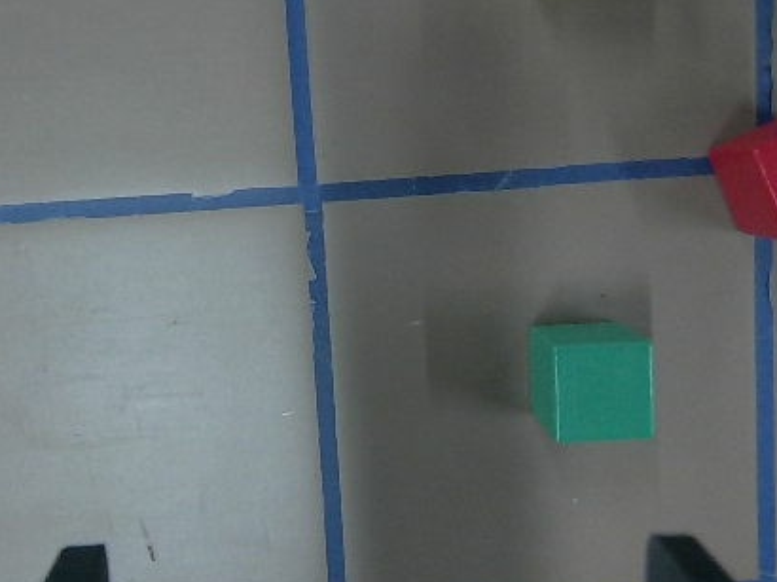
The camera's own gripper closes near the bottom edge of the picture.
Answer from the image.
Q1. Is the separation between the red block near (762, 173) and the tool tip below 20 inches? Answer yes or no.
A1. yes

